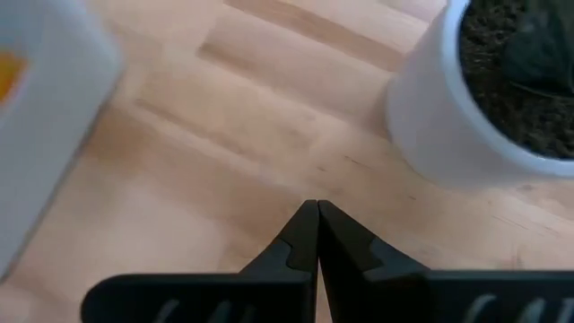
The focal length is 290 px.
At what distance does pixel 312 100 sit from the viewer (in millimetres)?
187

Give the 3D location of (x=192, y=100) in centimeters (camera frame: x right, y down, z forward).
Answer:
(-6.5, -4.0, 18.7)

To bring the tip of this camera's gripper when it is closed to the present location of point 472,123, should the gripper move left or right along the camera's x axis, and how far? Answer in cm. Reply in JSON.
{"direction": "right", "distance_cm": 6.0}

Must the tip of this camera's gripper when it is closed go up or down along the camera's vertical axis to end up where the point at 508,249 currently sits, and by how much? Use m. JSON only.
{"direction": "down", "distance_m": 0.034}

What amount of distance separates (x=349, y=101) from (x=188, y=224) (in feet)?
0.41

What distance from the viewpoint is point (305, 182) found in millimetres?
179

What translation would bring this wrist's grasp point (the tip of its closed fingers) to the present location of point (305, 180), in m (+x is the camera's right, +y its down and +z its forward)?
(-0.003, -0.007, 0.070)

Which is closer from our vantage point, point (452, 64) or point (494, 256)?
point (452, 64)

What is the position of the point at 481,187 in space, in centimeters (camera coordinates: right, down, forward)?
(10.5, 1.4, 16.2)

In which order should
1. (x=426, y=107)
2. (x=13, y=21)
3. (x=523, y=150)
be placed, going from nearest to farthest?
1. (x=523, y=150)
2. (x=426, y=107)
3. (x=13, y=21)

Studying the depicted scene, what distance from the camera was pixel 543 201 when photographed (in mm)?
177

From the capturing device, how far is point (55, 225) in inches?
6.89

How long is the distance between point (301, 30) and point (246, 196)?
11.6 cm

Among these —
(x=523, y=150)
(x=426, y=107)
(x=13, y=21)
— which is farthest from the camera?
(x=13, y=21)

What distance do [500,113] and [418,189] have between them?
0.07 metres

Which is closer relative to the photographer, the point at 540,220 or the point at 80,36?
the point at 80,36

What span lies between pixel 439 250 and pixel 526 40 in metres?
0.12

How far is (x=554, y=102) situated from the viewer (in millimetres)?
122

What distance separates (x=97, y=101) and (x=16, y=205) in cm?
7.0

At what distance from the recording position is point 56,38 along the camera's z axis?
135mm

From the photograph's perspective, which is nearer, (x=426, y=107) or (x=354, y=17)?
(x=426, y=107)

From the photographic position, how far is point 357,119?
0.607ft

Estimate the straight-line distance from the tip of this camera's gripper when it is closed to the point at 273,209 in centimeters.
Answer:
7.2

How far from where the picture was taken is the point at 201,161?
18.1 centimetres

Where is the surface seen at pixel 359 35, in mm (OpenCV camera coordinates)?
(44, -85, 194)

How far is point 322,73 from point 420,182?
3.66 inches

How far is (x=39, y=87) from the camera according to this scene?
136 mm
